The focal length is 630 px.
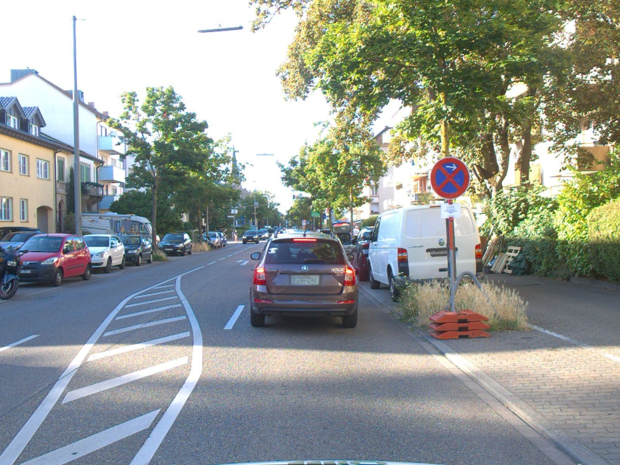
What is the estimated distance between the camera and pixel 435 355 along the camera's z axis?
796 cm

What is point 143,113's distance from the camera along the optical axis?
107 ft

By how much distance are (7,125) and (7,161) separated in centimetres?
308

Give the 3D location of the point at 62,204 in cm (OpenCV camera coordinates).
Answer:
(-2026, -218, 5110)

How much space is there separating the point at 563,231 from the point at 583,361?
9.23m

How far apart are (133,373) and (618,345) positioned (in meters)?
5.94

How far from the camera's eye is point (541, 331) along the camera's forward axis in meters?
9.43

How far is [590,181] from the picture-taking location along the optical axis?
573 inches

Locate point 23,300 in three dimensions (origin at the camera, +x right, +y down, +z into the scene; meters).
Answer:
(-7.12, 1.61, 15.47)

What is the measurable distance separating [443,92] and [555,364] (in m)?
4.98

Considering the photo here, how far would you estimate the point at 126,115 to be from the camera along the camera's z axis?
33.4 meters

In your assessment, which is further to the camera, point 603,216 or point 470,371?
point 603,216

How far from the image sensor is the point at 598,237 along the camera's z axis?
13653 millimetres

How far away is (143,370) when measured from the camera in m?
6.94

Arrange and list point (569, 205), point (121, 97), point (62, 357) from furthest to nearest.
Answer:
point (121, 97) > point (569, 205) > point (62, 357)

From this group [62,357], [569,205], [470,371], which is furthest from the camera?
[569,205]

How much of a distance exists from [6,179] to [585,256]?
36961mm

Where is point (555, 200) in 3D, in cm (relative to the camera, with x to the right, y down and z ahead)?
(676, -85, 1731)

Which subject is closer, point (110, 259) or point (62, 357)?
point (62, 357)

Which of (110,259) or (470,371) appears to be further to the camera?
(110,259)

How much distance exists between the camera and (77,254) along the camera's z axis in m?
20.3

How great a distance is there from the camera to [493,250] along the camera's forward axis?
20.7m

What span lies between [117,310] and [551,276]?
11070 millimetres
